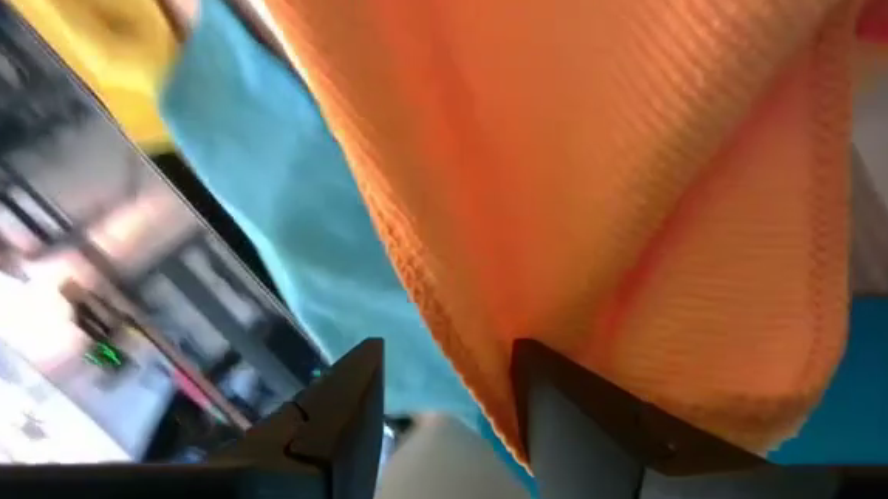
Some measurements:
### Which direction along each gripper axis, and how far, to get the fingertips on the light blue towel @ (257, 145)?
0.093 m to the left, then 0.029 m up, then 0.181 m forward.

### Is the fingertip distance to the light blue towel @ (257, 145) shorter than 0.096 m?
No.

